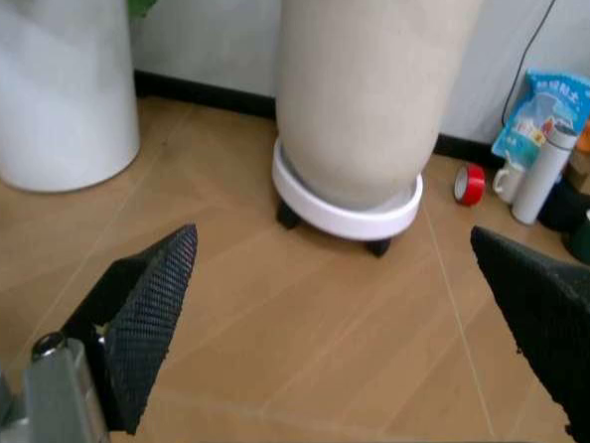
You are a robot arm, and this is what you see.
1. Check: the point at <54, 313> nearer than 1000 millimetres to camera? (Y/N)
Y
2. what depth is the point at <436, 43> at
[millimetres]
536
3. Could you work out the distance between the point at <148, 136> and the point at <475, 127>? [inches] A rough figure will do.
44
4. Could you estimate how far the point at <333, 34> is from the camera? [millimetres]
558
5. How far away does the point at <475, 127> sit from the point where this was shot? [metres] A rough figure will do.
1.17
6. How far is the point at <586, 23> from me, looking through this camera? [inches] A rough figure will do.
39
